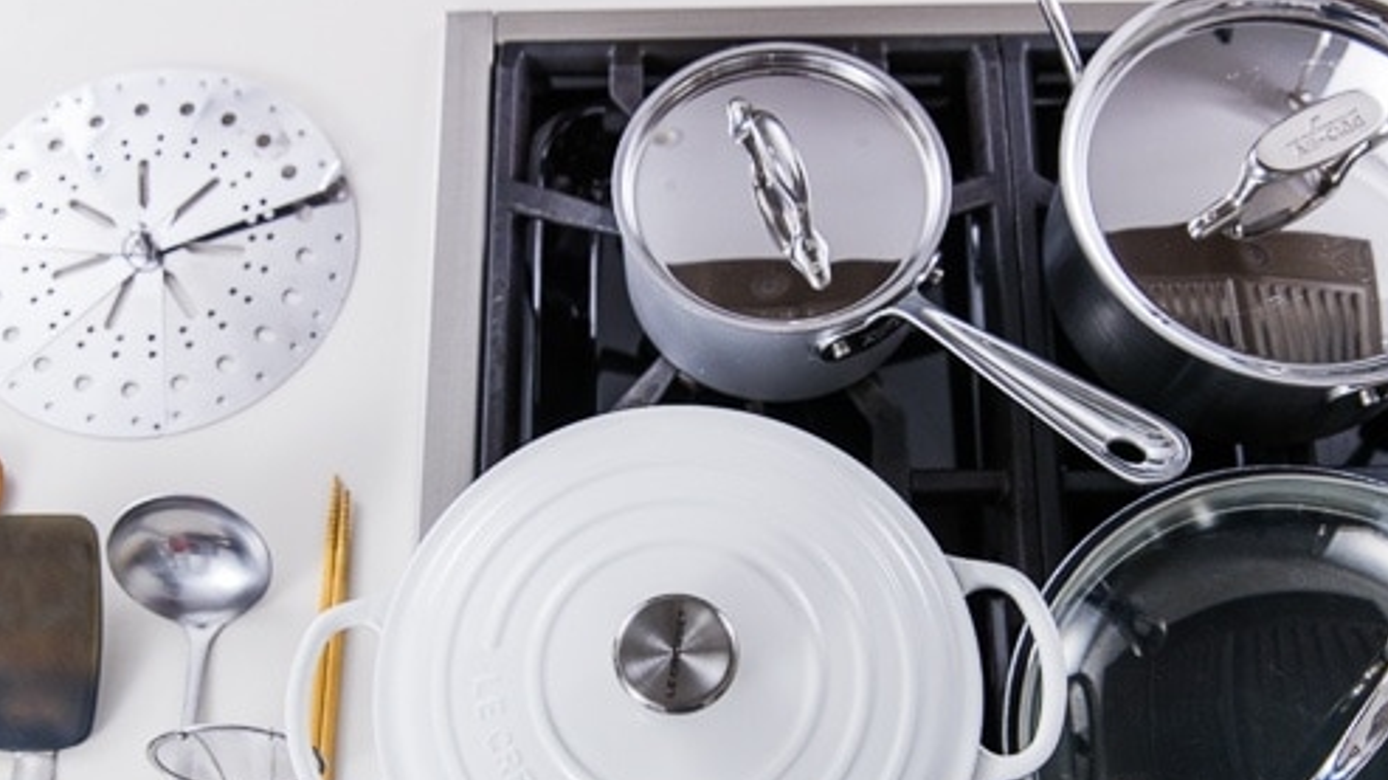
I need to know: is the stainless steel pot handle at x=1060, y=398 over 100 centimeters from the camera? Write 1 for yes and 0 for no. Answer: 0
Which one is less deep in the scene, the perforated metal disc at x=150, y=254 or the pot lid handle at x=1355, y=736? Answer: the pot lid handle
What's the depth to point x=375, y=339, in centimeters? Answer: ~104.8 centimeters
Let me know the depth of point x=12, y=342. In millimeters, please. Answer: ~1046 millimeters
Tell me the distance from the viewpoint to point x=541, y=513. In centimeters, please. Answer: ~86.8 centimeters
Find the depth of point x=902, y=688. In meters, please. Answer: ~0.844 meters
